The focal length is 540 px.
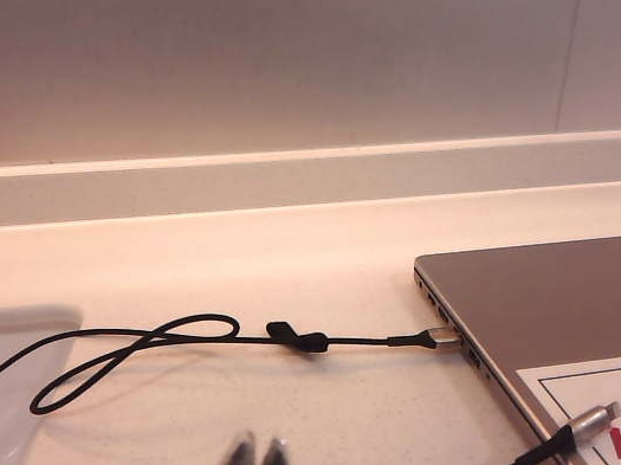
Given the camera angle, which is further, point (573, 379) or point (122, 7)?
point (122, 7)

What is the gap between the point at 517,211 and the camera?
514mm

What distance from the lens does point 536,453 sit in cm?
22.5

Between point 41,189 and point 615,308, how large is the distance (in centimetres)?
46.5

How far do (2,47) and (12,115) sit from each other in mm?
56

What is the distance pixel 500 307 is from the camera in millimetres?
320

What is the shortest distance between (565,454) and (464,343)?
8.9cm

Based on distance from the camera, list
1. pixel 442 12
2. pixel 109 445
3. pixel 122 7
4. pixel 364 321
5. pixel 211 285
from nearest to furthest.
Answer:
pixel 109 445 → pixel 364 321 → pixel 211 285 → pixel 122 7 → pixel 442 12

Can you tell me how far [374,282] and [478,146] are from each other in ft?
0.75

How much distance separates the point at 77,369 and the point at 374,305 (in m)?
0.19

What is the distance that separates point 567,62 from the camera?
1.752 ft

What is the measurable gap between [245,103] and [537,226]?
28.7 centimetres

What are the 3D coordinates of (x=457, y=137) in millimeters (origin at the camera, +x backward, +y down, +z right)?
(-549, -96, 149)

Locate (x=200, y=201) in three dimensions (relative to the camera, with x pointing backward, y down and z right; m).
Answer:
(-0.517, -0.030, -0.106)

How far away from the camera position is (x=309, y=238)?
1.527 ft

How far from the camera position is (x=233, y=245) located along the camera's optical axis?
0.46m

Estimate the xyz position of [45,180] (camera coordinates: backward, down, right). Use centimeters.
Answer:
(-48.9, -4.7, -23.9)

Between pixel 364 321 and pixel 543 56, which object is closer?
pixel 364 321

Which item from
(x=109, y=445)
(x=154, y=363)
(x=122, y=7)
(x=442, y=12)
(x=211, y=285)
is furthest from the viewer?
(x=442, y=12)

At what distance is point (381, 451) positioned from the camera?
0.25 meters

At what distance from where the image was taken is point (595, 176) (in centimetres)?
57.4

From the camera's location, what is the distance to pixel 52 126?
0.48 m

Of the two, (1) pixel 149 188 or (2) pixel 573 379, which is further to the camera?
(1) pixel 149 188
